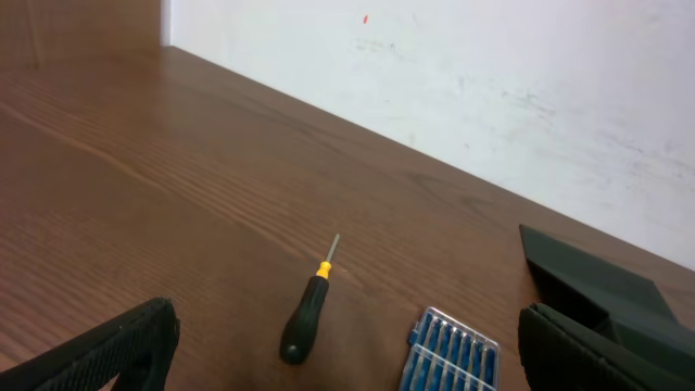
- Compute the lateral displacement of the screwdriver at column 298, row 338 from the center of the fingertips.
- It comes to 0.036 m left.
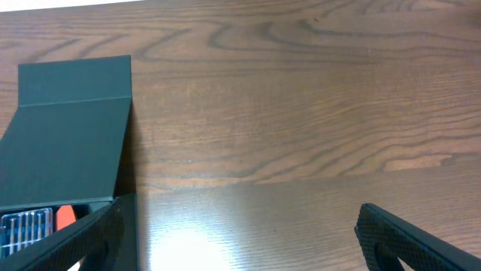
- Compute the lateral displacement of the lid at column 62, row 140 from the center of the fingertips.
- It comes to 0.283 m left.
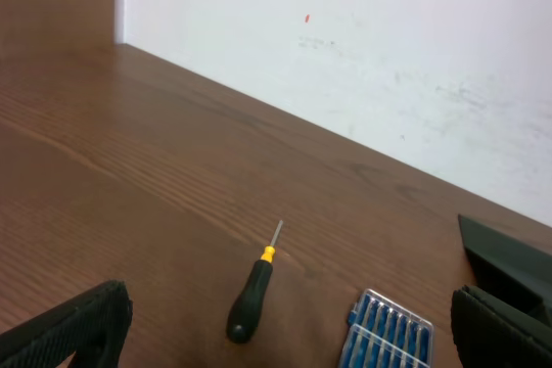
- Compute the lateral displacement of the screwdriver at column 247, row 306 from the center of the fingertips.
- It comes to 0.034 m left.
